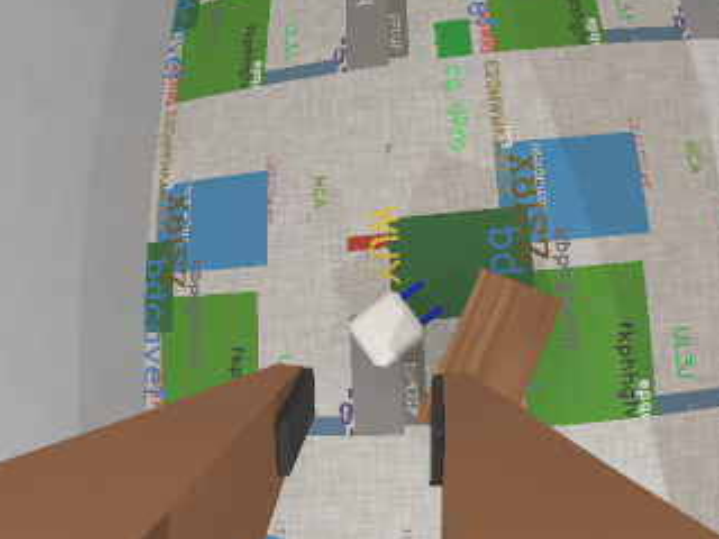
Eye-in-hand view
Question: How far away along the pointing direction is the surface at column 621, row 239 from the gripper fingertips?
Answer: 9.0 in

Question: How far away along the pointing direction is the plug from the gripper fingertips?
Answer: 8.3 in

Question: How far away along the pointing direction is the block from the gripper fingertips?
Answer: 7.0 in

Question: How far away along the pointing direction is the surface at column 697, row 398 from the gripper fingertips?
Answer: 7.4 in

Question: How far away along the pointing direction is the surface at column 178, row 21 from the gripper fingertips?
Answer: 13.8 in

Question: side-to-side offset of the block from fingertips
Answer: Right 1.8 in

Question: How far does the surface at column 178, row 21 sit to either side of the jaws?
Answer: Left 7.9 in

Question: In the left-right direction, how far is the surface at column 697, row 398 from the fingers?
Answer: Right 6.7 in

